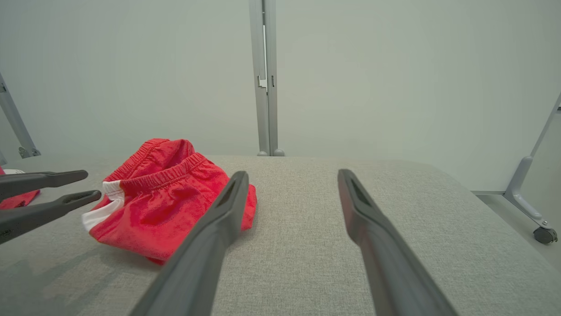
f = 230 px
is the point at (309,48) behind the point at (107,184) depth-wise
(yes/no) Yes.
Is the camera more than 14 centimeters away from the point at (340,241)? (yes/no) Yes.
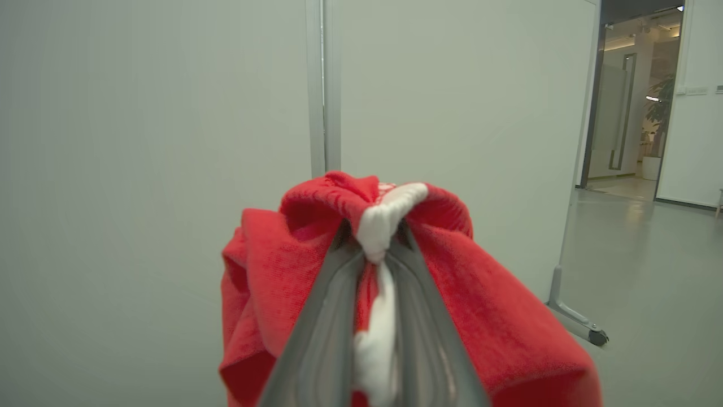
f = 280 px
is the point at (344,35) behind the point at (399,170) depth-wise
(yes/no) No.
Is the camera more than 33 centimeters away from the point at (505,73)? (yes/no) Yes.
